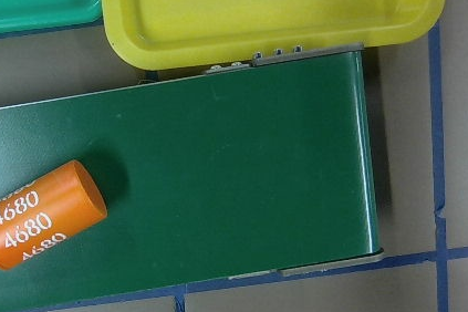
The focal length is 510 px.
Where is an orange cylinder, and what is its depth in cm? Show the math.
Location: (41, 215)
Opposite edges: (23, 187), (54, 246)
Apparent span = √((54 - 23)² + (246 - 187)²) = 67 px
Physical span ≈ 4.7 cm
Depth = focal length · physical span / apparent span = 510 · 4.7 / 67 = 35.8 cm
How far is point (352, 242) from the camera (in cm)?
38.5
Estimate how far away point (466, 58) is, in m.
0.434
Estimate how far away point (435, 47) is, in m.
0.432
